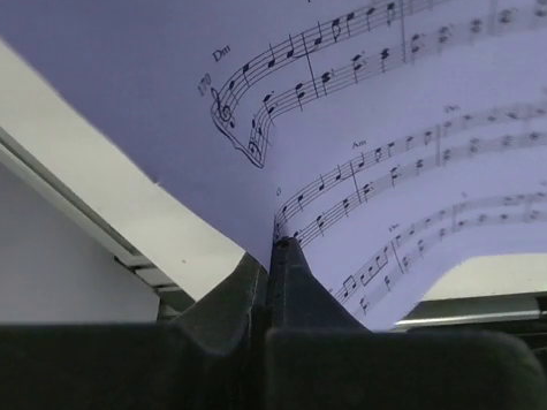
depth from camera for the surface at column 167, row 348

37 mm

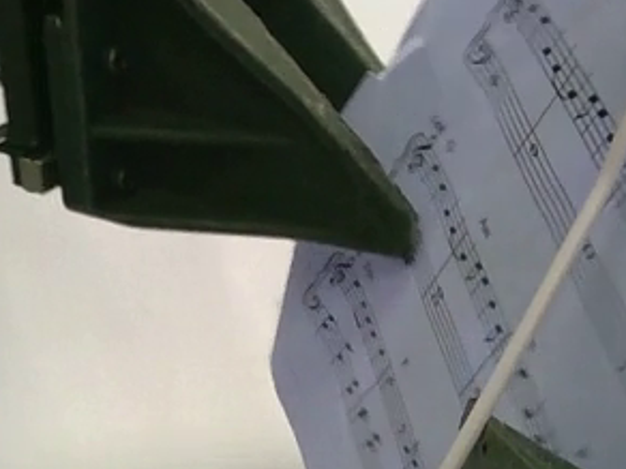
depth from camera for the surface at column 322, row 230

202 mm

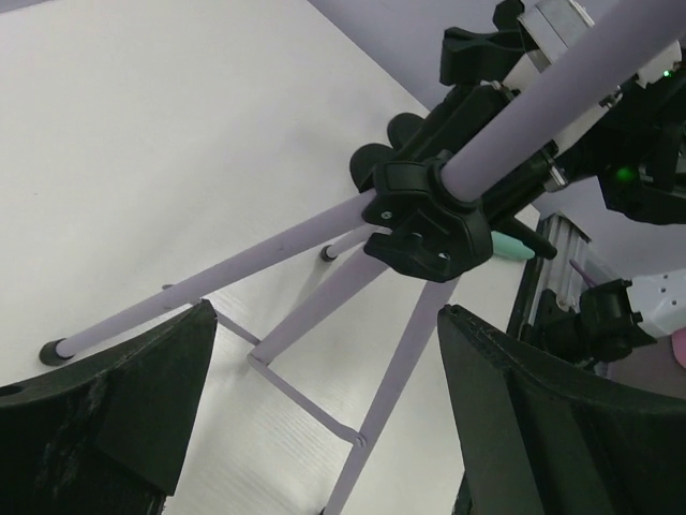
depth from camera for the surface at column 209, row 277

233 mm

